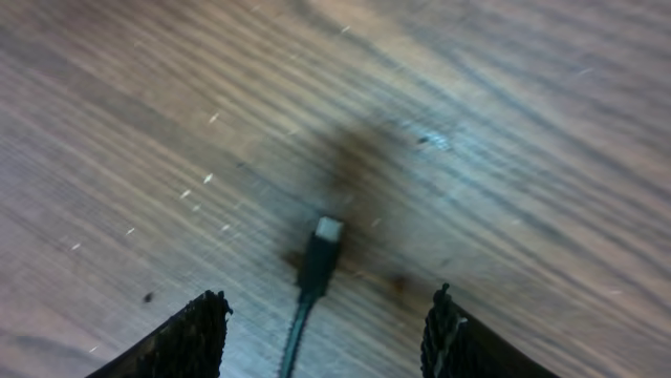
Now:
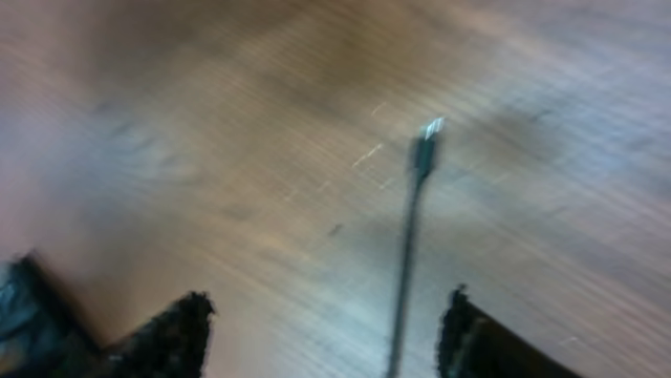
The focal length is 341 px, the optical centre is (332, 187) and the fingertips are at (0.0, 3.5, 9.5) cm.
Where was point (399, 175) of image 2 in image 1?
[242, 217]
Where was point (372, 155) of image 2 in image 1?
[204, 187]
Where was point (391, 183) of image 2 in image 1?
[234, 226]
